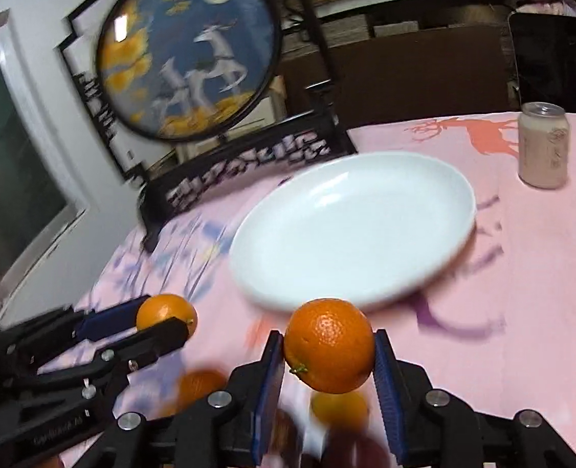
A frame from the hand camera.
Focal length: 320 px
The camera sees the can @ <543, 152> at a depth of 25 cm.
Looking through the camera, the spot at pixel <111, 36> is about 37 cm away.
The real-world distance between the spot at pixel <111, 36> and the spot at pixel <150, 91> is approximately 13 cm.
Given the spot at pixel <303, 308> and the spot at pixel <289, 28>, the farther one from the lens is the spot at pixel <289, 28>.
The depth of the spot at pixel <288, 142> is 50 cm.
